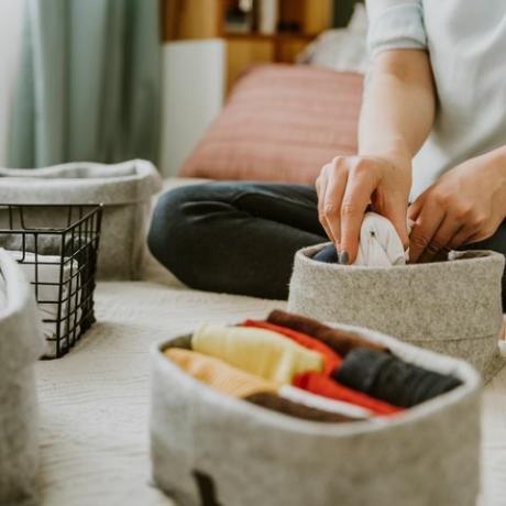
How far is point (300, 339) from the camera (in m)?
1.293
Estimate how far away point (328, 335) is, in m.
1.314
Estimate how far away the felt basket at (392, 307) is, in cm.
149.1
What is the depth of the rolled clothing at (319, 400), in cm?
117.6
